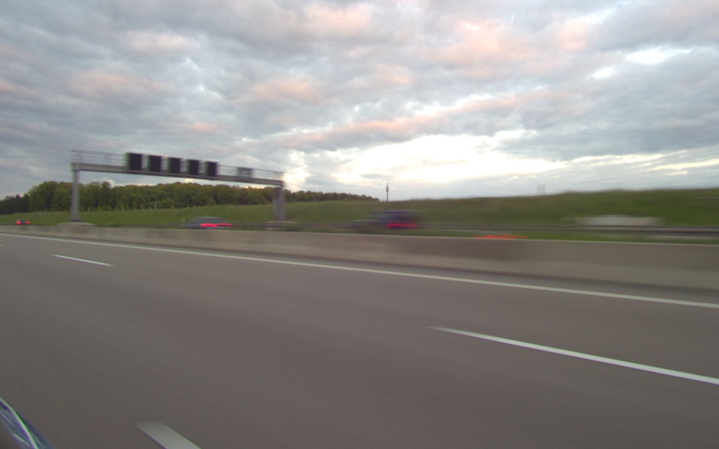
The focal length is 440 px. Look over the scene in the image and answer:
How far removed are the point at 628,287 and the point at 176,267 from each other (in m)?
11.7

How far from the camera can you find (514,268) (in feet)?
32.5

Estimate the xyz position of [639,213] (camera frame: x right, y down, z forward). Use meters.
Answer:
(18.16, -0.67, 27.95)

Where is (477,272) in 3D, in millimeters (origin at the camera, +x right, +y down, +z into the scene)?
(2809, 1111, 10467)

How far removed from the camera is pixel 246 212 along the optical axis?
6167 cm

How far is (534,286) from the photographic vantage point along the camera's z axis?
839 cm

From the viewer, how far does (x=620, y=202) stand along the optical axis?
97.5 ft

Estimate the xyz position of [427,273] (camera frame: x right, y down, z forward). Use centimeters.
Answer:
(167, 116, 1077)

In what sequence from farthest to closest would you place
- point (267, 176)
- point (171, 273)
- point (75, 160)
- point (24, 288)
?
point (267, 176) > point (75, 160) > point (171, 273) > point (24, 288)

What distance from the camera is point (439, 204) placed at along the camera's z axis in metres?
40.5

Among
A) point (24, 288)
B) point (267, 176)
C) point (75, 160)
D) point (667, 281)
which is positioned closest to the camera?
point (667, 281)

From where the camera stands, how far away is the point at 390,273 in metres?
10.9

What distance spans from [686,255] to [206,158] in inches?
1677

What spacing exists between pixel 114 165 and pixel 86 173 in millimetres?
2249

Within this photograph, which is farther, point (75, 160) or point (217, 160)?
point (217, 160)

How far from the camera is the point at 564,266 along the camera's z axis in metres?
9.22

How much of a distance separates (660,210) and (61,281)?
1232 inches

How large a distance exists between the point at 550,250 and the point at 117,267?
12.2 m

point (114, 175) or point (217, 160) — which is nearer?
point (114, 175)

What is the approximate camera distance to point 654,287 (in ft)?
26.2

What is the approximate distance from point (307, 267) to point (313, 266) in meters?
0.44

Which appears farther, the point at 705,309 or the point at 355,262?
the point at 355,262

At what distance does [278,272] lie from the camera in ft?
38.4
